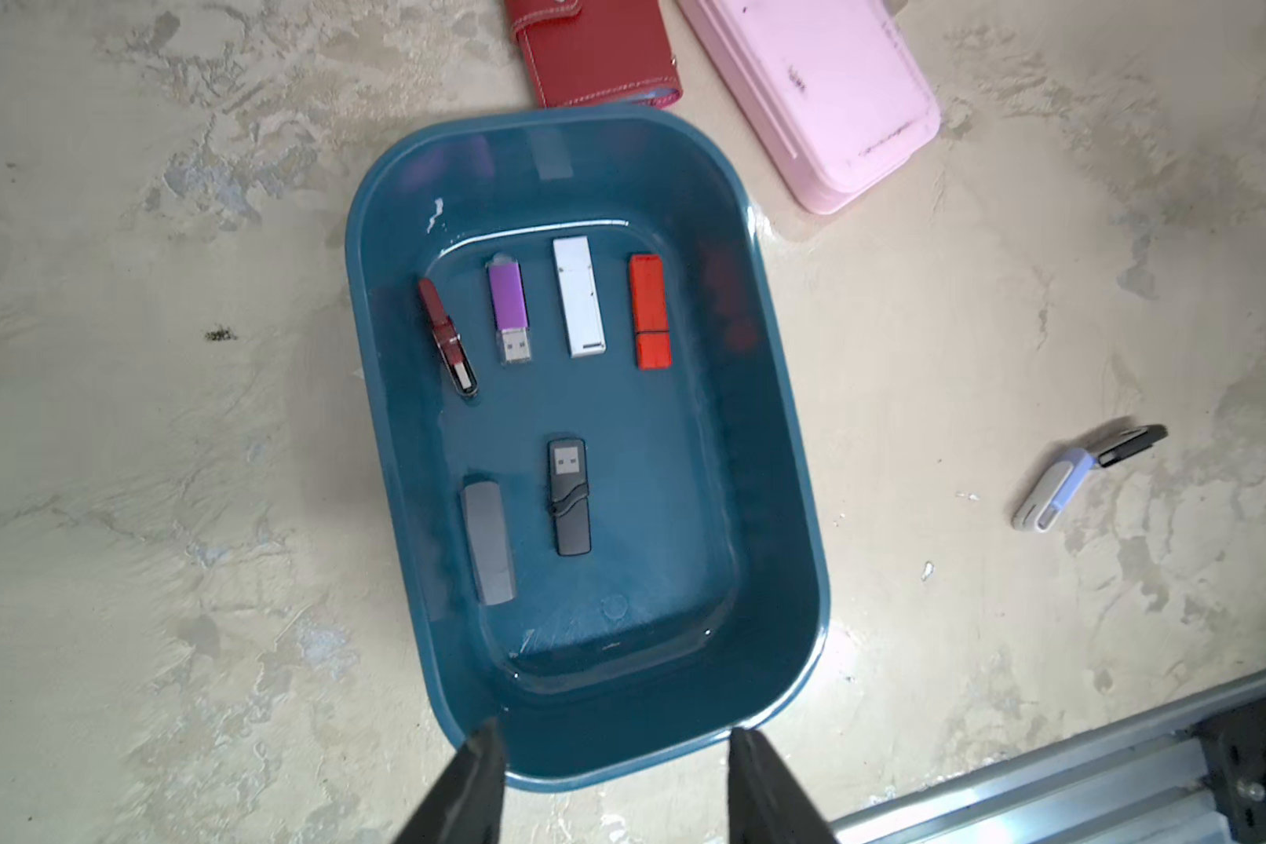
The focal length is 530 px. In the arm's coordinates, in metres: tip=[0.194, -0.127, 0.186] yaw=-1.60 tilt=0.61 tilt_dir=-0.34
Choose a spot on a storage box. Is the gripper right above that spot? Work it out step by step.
Storage box: pixel (771, 473)
Where the gripper would land: (555, 608)
Offset right in the picture ≈ 0.095 m
Offset up in the picture ≈ 0.060 m
Picture right, in the arm's axes = (cos(yaw), sin(yaw)) = (cos(-1.60), sin(-1.60)) = (-0.029, -1.000)
Picture up, in the arm's axes = (-sin(yaw), cos(yaw)) = (1.000, -0.029)
Move = offset right × picture right + offset up × picture up = 0.095 × (-0.029, -1.000) + 0.060 × (1.000, -0.029) = (0.057, -0.097) m
Goal = tip + move = (0.194, -0.127) + (0.057, -0.097) = (0.251, -0.224) m
Length of the move = √(0.057² + (-0.097)²) = 0.113 m
Lined up (within 0.02 m)? 0.113 ≥ 0.02, so no
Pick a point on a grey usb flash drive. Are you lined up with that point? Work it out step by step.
Grey usb flash drive: pixel (489, 543)
Where the gripper would land: (555, 608)
Offset right in the picture ≈ -0.032 m
Offset up in the picture ≈ 0.030 m
Picture right, in the arm's axes = (cos(yaw), sin(yaw)) = (cos(-1.60), sin(-1.60)) = (-0.029, -1.000)
Picture up, in the arm's axes = (-sin(yaw), cos(yaw)) = (1.000, -0.029)
Move = offset right × picture right + offset up × picture up = -0.032 × (-0.029, -1.000) + 0.030 × (1.000, -0.029) = (0.031, 0.031) m
Goal = tip + move = (0.194, -0.127) + (0.031, 0.031) = (0.225, -0.096) m
Length of the move = √(0.031² + 0.031²) = 0.044 m
Lined up (within 0.02 m)? 0.044 ≥ 0.02, so no
